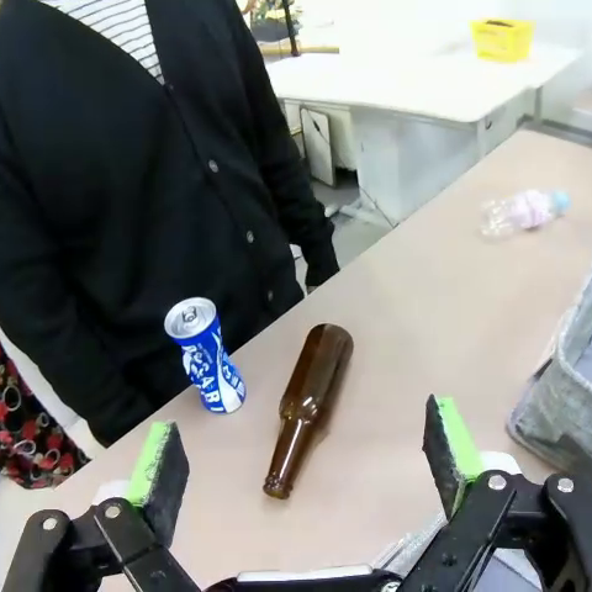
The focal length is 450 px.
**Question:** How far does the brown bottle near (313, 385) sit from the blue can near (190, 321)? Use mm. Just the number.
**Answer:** 134

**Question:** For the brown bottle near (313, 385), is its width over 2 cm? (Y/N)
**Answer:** Y

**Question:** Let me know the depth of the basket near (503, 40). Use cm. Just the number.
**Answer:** 163.3

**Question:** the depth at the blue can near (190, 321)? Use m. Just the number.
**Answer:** 0.417

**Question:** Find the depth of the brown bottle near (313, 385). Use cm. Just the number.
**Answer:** 43.0

